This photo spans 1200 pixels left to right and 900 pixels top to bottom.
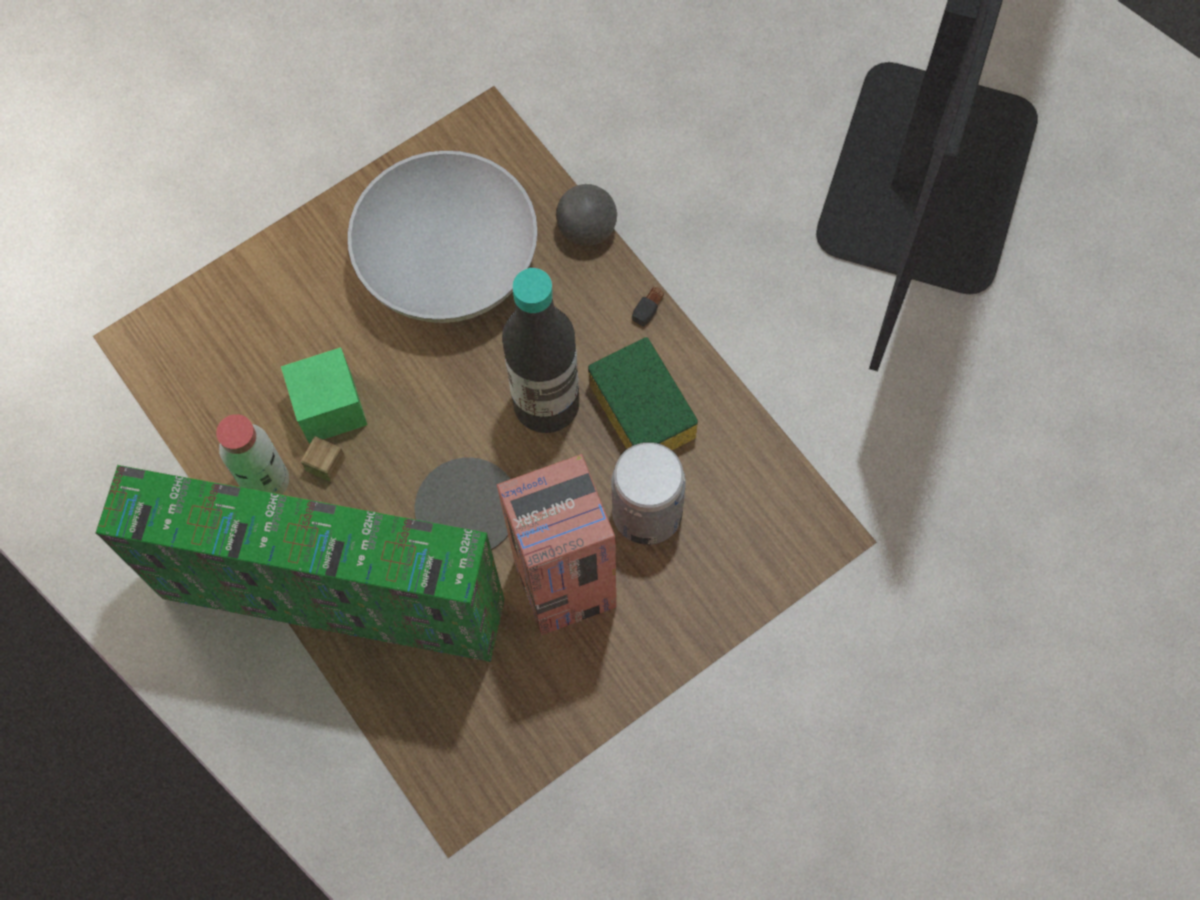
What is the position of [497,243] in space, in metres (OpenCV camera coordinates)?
(-0.095, -0.192, 1.475)

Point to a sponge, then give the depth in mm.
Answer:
[642,397], 1382 mm

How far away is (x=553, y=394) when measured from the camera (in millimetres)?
1336

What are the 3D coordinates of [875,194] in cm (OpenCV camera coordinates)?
(25.8, -23.9, 148.5)

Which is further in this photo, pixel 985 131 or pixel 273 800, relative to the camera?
pixel 985 131

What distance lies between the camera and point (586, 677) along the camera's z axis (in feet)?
4.378

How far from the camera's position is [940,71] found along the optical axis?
130.5 cm

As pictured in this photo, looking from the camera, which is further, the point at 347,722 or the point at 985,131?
the point at 985,131

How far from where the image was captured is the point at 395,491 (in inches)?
54.97

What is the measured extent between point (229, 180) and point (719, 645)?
64.3 centimetres

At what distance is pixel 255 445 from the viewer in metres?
1.307

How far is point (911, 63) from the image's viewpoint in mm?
1547

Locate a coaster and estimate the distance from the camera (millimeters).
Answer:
[464, 497], 1389 millimeters

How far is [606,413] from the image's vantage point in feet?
4.640

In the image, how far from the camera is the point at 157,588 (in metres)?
1.327

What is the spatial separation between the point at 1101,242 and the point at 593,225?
47.4 cm

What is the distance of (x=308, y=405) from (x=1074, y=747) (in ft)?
2.313

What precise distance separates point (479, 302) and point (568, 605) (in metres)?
0.314

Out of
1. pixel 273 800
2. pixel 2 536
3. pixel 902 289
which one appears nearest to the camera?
pixel 902 289
